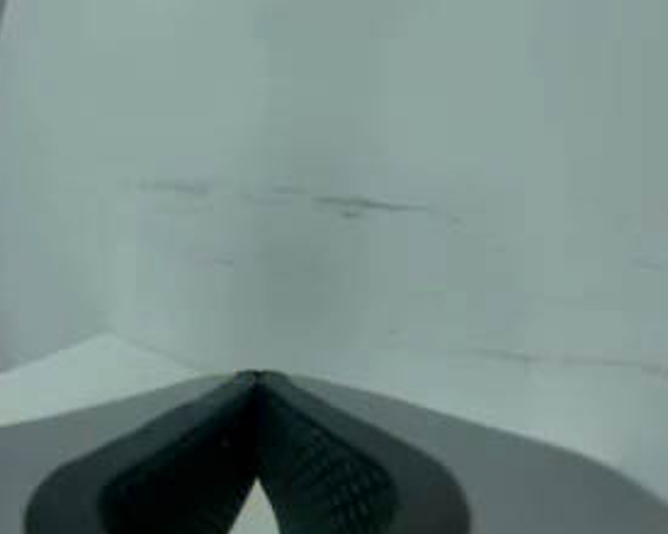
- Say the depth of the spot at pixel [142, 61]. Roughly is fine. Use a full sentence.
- Measured from the camera, the spot at pixel [142, 61] is 49 cm away.
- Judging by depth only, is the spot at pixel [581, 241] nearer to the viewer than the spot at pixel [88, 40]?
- Yep
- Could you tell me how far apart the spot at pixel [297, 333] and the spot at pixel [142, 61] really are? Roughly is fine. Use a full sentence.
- Between the spot at pixel [297, 333] and the spot at pixel [142, 61], the distance is 50 cm.
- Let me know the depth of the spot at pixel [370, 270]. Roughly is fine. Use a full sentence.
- The picture puts the spot at pixel [370, 270] at a depth of 45 cm.
